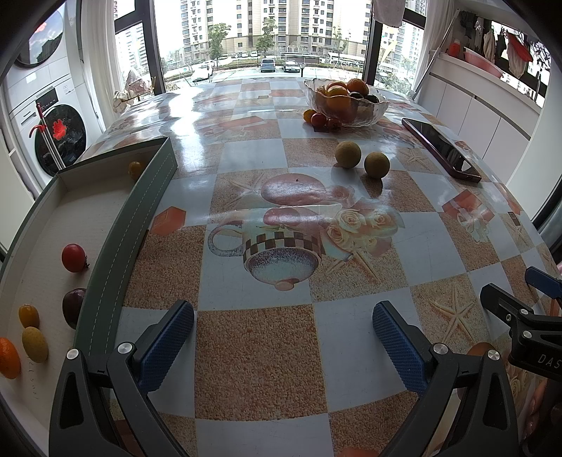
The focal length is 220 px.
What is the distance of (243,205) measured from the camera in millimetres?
159

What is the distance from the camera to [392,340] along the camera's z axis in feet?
0.27

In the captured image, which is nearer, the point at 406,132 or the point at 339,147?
the point at 339,147

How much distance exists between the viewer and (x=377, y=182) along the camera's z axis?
0.18m

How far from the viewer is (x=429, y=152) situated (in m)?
0.24

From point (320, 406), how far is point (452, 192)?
0.24 meters

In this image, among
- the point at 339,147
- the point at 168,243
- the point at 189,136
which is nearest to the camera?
the point at 168,243

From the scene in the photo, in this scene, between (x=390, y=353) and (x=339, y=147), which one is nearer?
(x=390, y=353)

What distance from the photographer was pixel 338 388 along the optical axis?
0.283 ft

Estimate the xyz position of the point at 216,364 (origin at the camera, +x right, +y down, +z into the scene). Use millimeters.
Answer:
(-33, 62, 93)

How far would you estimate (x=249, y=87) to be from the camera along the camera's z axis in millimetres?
385

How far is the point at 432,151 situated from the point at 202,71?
2965mm

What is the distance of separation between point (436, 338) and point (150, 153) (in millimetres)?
277

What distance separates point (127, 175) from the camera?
0.18 meters

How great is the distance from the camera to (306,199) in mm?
164

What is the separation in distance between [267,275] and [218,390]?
2.80 inches

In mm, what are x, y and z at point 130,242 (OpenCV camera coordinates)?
(-103, 1, 120)

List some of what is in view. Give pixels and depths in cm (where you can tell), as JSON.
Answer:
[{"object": "glass bowl", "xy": [346, 100]}, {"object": "green-rimmed tray", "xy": [116, 253], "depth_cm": 10.3}, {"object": "dark red case", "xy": [440, 149], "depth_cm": 23.0}, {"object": "red tomato", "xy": [73, 258]}, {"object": "washing machine", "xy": [52, 133]}, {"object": "dark plum", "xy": [73, 306]}]
